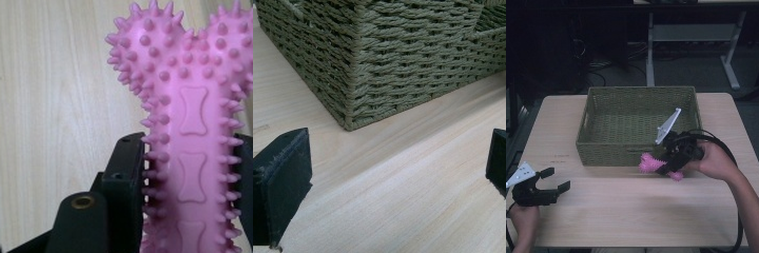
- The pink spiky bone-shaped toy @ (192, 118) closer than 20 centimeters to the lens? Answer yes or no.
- yes
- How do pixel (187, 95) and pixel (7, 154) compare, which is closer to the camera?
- pixel (187, 95)
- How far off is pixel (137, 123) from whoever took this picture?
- roughly 23.7 centimeters
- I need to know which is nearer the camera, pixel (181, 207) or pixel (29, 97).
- pixel (181, 207)
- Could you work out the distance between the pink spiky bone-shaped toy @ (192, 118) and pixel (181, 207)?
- roughly 2.3 centimeters
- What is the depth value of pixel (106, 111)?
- roughly 24.6 centimeters
